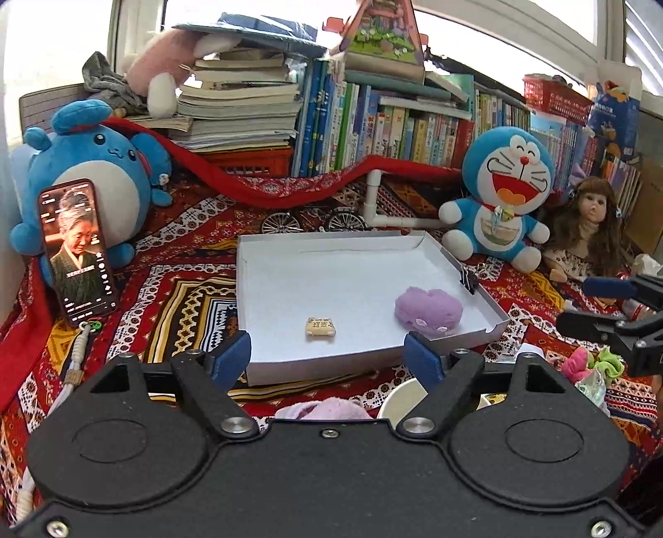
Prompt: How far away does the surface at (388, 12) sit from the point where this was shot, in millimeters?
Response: 468 millimeters

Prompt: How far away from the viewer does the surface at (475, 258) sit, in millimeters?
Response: 504 millimeters

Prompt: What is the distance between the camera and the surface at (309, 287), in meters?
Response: 0.385 meters

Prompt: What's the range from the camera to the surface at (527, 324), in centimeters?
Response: 35.2 centimeters

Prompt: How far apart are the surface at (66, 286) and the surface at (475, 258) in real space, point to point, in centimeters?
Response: 61.2 centimeters

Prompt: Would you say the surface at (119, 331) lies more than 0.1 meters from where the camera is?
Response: yep

